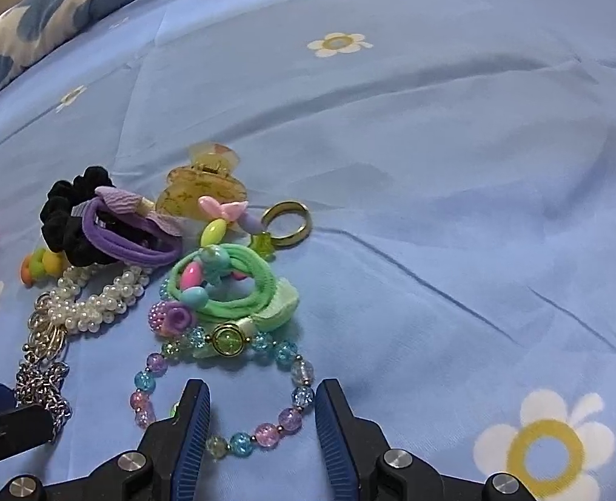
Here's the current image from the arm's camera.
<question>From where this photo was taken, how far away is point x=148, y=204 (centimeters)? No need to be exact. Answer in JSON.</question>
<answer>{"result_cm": 16}</answer>
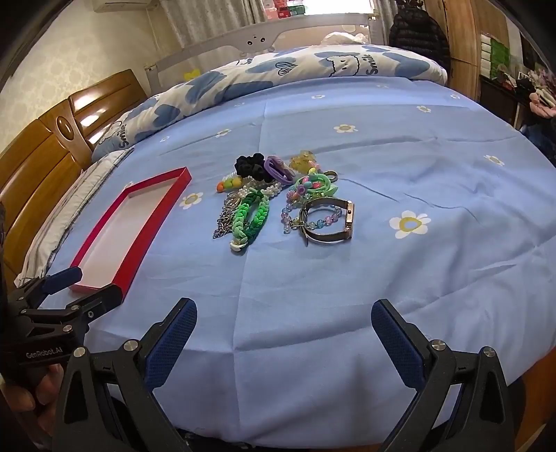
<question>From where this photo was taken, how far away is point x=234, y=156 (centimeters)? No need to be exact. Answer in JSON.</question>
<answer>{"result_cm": 41}</answer>
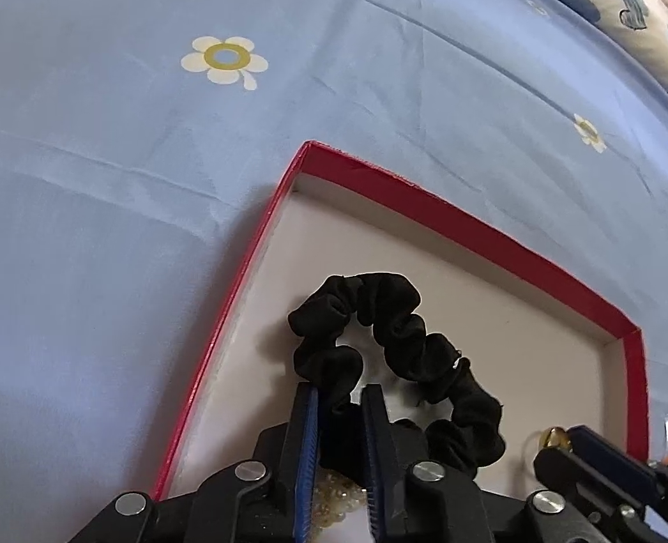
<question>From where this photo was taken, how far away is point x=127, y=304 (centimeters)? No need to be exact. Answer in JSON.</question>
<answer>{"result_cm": 12}</answer>
